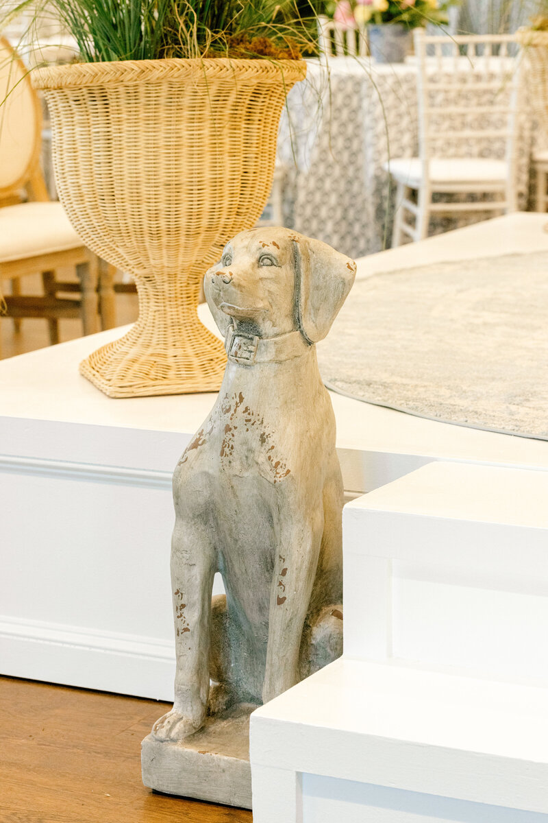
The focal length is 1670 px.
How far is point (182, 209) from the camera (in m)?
2.669
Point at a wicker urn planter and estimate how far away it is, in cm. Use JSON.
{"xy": [164, 194], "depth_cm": 265.6}
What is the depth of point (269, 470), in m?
2.347
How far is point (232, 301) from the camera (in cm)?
232.8
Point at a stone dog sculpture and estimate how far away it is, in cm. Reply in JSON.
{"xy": [259, 487], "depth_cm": 236.0}
